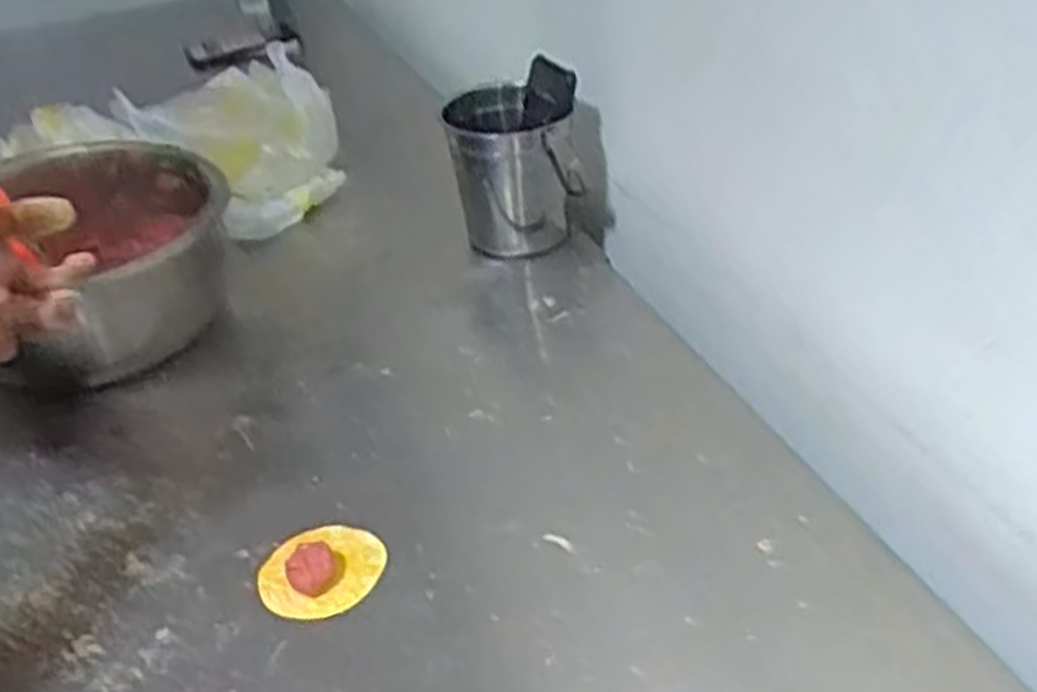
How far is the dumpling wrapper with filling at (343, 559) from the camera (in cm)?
68.5
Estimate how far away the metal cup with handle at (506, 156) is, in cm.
100.4
